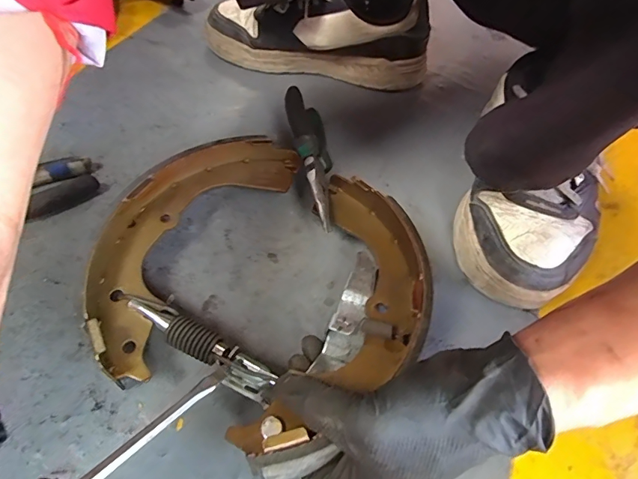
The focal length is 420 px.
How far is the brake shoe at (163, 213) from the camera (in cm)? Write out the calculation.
Edge pixels: (267, 136), (98, 363)
Physical size across the view: about 23.8 cm
Size in pixels = sqrt((267 - 98)^2 + (363 - 136)^2) = 283 px
Depth = focal length * physical size / size in pixels = 420 * 23.8 / 283 = 35.3 cm
